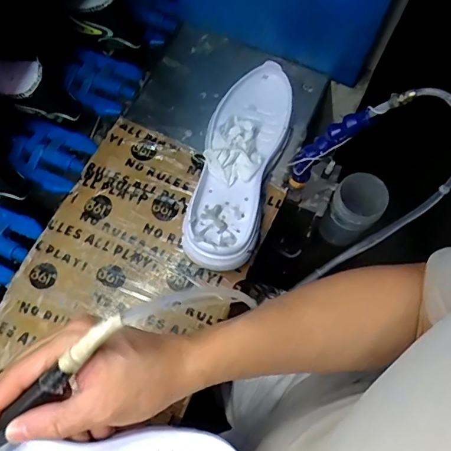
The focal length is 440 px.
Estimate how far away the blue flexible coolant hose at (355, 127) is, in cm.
49.9
